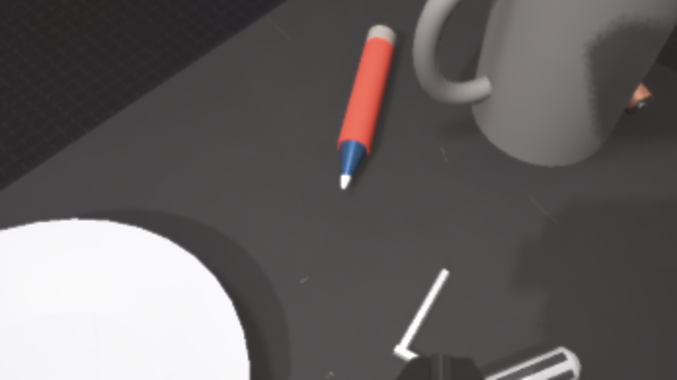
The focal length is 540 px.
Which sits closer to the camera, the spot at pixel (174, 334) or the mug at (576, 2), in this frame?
Going with the mug at (576, 2).
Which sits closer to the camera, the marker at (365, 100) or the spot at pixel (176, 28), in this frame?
Going with the marker at (365, 100).
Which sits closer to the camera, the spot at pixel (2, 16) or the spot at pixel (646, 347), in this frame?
Going with the spot at pixel (646, 347).
